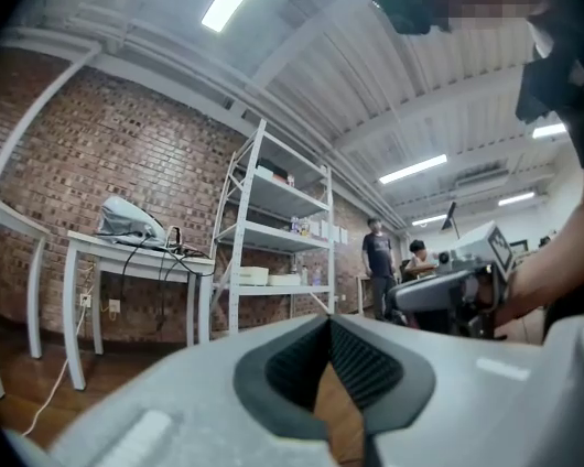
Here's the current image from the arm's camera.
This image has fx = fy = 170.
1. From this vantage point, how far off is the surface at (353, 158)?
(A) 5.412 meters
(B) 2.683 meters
(B)
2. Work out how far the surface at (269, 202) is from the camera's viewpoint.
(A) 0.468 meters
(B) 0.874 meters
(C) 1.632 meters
(C)
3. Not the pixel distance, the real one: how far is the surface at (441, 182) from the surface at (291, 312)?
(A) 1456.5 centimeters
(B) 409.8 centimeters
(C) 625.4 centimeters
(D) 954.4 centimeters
(B)
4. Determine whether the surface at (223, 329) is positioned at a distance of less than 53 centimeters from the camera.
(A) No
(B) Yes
(A)
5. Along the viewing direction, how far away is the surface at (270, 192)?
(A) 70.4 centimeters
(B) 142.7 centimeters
(B)
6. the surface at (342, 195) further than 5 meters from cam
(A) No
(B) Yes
(A)
